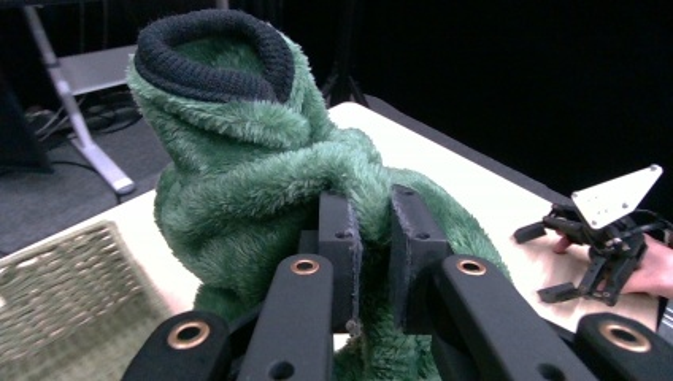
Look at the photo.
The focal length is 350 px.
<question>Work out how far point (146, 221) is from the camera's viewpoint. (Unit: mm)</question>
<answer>The camera is 442 millimetres from point (146, 221).</answer>
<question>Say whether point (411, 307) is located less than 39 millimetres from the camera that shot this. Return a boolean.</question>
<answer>False</answer>
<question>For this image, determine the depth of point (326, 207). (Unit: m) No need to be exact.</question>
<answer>About 0.09 metres from the camera.</answer>
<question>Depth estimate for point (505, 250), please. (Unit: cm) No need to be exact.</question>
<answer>48 centimetres from the camera.</answer>
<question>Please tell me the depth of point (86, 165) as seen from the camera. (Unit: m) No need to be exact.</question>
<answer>Somewhere near 1.45 metres.</answer>
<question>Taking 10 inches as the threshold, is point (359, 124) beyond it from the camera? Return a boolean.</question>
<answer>True</answer>
